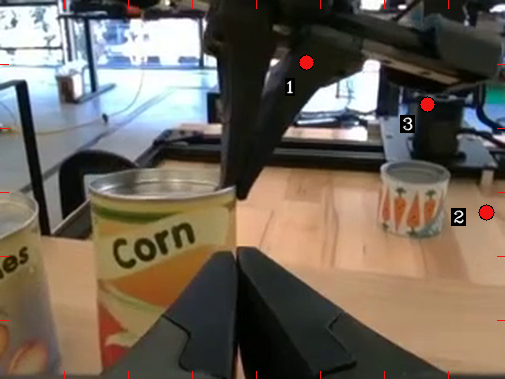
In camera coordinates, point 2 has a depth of five hundred ninety-two millimetres.
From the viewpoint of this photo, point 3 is six hundred eighty-four millimetres away.
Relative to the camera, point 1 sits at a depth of two hundred twenty-nine millimetres.
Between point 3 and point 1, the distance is four hundred ninety-seven millimetres.
